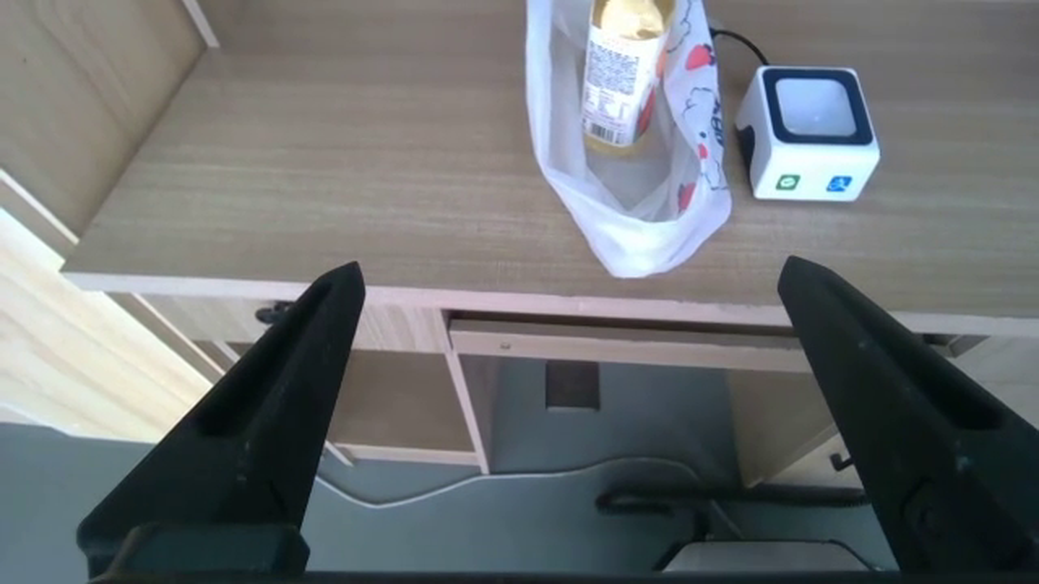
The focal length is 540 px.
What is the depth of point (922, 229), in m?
0.49
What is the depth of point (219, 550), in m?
0.07
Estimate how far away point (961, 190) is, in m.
0.52
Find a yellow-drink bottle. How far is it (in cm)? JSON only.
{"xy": [617, 73], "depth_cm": 46.5}
